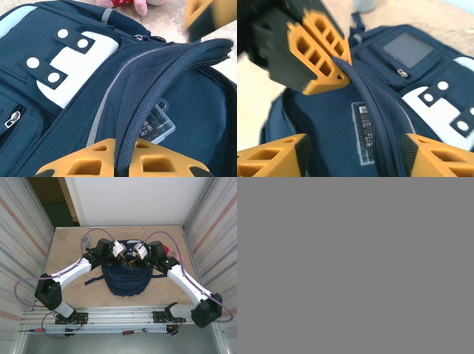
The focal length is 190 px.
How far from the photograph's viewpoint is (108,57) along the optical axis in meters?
0.24

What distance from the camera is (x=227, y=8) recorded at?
0.10 metres

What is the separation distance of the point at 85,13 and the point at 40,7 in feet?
0.24

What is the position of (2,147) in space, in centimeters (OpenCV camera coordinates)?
(-12.5, 6.4, 20.9)

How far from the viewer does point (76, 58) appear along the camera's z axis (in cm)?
24.8

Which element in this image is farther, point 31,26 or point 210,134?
point 31,26

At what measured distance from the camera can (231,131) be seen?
0.19 meters

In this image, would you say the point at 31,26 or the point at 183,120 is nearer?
the point at 183,120

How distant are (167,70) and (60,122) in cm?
16.1

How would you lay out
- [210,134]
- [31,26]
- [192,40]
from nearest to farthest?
[192,40] < [210,134] < [31,26]

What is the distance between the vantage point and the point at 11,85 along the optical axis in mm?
238

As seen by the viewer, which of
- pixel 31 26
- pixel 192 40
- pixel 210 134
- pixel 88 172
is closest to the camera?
pixel 88 172

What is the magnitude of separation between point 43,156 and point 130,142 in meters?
0.15

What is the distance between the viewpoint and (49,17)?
27.6 cm

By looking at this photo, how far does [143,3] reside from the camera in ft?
1.23

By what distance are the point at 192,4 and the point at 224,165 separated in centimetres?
15.0

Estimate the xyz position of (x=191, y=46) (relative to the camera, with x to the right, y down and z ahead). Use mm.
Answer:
(36, -21, 92)

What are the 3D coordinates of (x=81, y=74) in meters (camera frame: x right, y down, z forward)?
(-0.046, -0.018, 0.240)

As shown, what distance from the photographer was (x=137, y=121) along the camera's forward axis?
71mm

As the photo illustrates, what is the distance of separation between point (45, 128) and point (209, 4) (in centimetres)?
19.5

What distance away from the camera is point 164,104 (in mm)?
201

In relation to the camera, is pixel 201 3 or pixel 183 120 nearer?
pixel 201 3

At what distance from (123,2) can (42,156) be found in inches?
12.83
